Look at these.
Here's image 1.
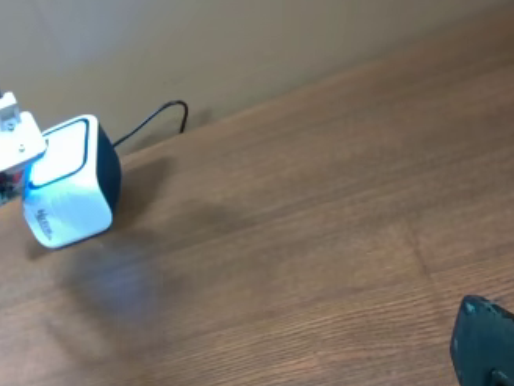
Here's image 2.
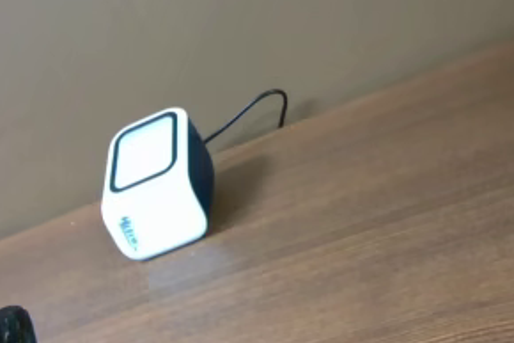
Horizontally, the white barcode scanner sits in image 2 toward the left.
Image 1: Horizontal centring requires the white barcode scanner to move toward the right.
